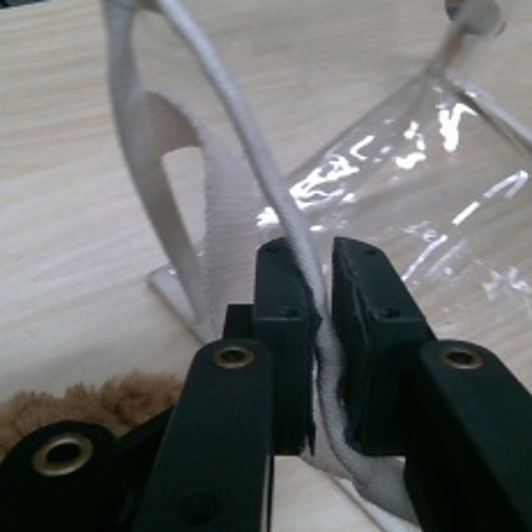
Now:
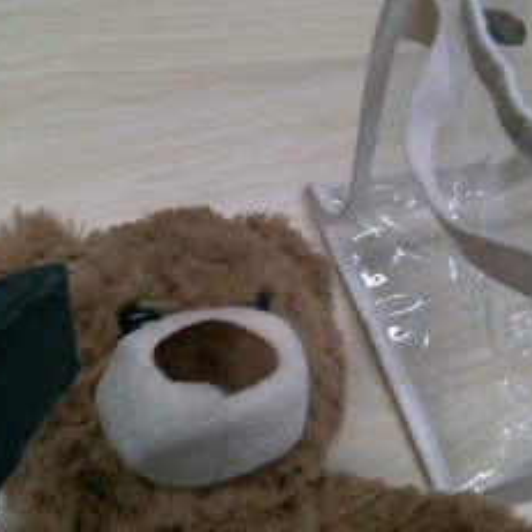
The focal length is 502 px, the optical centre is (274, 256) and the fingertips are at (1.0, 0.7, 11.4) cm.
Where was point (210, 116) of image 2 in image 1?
[115, 181]
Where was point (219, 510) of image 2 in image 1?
out of view
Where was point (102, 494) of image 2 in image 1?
out of view
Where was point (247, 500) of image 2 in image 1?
out of view
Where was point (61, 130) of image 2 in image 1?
out of view
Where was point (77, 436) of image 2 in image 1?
out of view
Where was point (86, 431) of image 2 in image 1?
out of view
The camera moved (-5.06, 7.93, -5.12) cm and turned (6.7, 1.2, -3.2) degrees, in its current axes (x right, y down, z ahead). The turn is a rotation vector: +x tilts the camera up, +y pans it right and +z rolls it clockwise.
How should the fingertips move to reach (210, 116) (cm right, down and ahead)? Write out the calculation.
In image 1: (115, 181)
Lens distortion: small
With the camera's turn undone = (115, 181) rotated by (-6.7, -1.2, 3.2) degrees = (108, 231)
Parallax in y = 231 - 116 = 115 px
Pixels from centre = 231 - 256 = -25 px
Depth = (focal length * move down - pixels from centre * move ahead) / parallax = (502 * 7.93 - (-25) * (-5.12)) / 115 = (3980.86 - 128) / 115 = 3852.86 / 115 = 33.5 cm
Right of the camera = (x - centre x) * depth / focal length = (210 - 274) * 33.5 / 502 = -4.3 cm
Down from the camera = (y - centre y) * depth / focal length = (116 - 256) * 33.5 / 502 = -9.3 cm
From the fingertips = (right, down, depth) - fingertips = (-4.3, -9.3, 33.5) - (1.0, 0.7, 11.4) = (-5.3, -10.0, 22.1) cm
Between the fingers? no
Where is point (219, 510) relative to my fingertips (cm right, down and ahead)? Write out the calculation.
In image 1: out of view, so can't triangulate
Depth ≈ 15.7 cm
Right of the camera = (x - centre x) * depth / focal length = (219 - 274) * 15.7 / 502 = -1.7 cm
Down from the camera = (y - centre y) * depth / focal length = (510 - 256) * 15.7 / 502 = 7.9 cm
From the fingertips = (right, down, depth) - fingertips = (-1.7, 7.9, 15.7) - (1.0, 0.7, 11.4) = (-2.7, 7.2, 4.3) cm
Between the fingers? no
